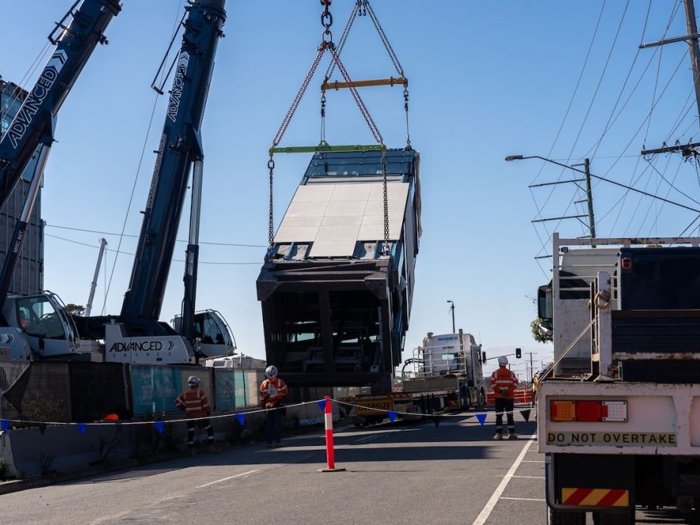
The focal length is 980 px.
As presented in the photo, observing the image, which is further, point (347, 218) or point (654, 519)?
point (347, 218)

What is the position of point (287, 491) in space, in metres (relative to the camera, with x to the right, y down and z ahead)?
(-0.68, 2.46, 10.53)

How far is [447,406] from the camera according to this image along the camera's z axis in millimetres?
29418

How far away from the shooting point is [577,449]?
19.9 ft

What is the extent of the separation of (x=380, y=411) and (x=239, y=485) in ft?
34.4

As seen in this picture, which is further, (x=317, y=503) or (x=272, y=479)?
(x=272, y=479)

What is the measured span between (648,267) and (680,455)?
174 centimetres

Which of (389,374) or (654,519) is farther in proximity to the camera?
(389,374)

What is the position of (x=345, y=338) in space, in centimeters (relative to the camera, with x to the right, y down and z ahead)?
(-9, 160, 2064)

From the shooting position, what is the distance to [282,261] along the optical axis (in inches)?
764

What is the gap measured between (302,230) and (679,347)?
47.9ft

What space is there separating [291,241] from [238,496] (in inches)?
405

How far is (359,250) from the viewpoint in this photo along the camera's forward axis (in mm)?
19860

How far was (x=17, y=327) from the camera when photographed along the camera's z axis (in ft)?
78.5

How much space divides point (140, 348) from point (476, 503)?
17.1 meters

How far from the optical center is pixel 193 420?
17.9 meters

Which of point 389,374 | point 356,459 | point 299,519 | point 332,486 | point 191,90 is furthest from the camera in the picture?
point 191,90

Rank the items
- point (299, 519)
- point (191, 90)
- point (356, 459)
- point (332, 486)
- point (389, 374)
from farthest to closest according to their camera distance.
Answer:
point (191, 90) → point (389, 374) → point (356, 459) → point (332, 486) → point (299, 519)

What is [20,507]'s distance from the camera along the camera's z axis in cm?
1060

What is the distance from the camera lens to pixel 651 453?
6.02 metres

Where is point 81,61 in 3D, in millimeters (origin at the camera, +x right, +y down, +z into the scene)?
(-6318, -4741, 23053)

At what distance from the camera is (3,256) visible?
116 ft

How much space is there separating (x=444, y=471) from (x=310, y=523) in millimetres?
4120
